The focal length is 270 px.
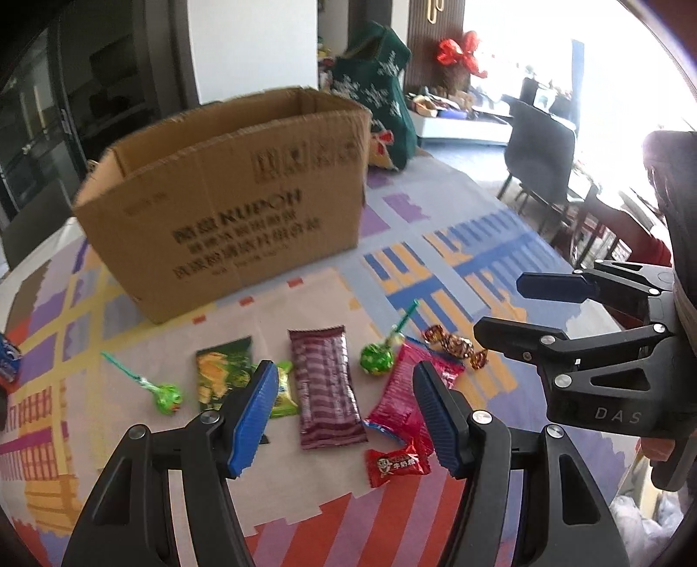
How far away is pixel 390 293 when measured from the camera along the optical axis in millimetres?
251

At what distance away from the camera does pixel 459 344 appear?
7.72 inches

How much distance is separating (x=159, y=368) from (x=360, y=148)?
25.6 cm

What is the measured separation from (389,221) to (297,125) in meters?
0.189

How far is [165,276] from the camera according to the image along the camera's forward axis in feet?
0.607

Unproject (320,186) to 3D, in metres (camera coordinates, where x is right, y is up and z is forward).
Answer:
(-0.020, 0.087, 0.198)

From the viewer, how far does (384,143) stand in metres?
0.342

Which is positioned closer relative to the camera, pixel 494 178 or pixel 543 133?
pixel 543 133

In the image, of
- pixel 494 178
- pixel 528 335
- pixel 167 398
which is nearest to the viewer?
pixel 528 335

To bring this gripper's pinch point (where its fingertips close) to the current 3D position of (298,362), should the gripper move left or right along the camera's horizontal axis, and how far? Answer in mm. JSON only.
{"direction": "left", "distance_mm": 36}

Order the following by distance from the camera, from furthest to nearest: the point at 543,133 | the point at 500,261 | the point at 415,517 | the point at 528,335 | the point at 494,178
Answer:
the point at 494,178
the point at 543,133
the point at 500,261
the point at 415,517
the point at 528,335

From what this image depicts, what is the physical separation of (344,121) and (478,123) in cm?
276.7

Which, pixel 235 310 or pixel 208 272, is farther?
pixel 235 310

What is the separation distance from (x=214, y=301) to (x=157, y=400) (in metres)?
0.112

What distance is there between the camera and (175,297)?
8.20 inches

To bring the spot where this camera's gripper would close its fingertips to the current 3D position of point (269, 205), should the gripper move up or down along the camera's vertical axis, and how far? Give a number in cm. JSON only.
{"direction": "up", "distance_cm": 10.4}

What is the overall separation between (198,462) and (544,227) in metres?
1.633

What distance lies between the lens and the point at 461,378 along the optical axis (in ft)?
0.655

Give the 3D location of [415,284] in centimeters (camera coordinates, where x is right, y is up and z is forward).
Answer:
(6.9, 1.2, 25.9)

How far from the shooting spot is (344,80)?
0.276 metres

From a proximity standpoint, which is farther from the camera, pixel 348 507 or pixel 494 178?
pixel 494 178

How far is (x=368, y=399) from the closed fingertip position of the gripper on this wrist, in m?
0.076

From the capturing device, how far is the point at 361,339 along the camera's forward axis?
22.2 centimetres

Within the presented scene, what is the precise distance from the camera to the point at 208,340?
215mm

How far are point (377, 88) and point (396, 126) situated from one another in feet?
0.212

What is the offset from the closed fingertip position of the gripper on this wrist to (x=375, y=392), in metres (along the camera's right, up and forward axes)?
(0.023, -0.038, 0.063)

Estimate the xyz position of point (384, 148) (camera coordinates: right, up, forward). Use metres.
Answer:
(0.057, 0.216, 0.345)
